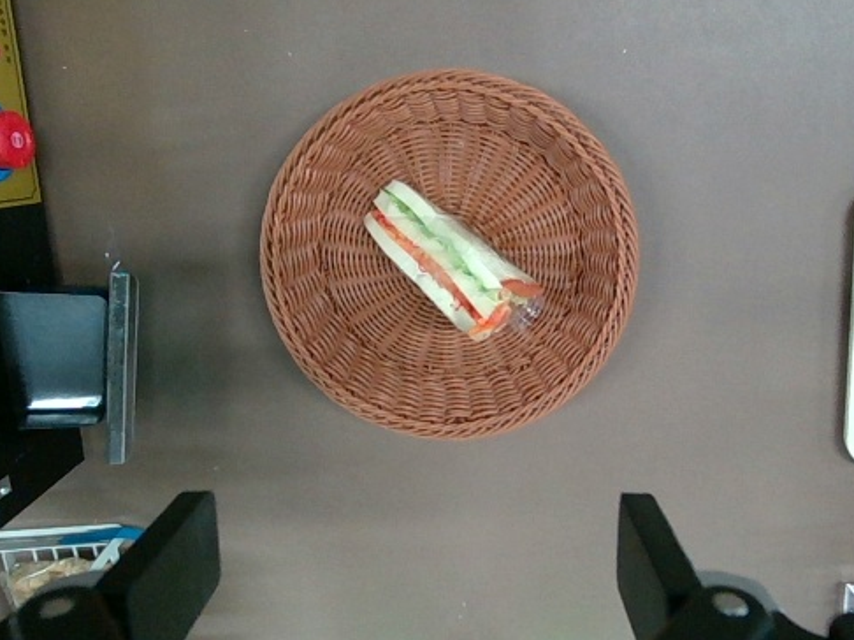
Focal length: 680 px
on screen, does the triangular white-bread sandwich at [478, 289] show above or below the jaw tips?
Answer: Above
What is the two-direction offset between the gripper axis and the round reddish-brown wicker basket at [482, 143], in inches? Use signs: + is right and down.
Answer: [0.8, -4.0]
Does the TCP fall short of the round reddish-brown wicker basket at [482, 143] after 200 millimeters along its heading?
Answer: Yes
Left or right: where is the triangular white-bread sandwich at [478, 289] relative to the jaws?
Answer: right
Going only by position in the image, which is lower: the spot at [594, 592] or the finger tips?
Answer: The spot at [594, 592]
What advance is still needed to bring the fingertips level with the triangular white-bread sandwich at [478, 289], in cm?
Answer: 30.8
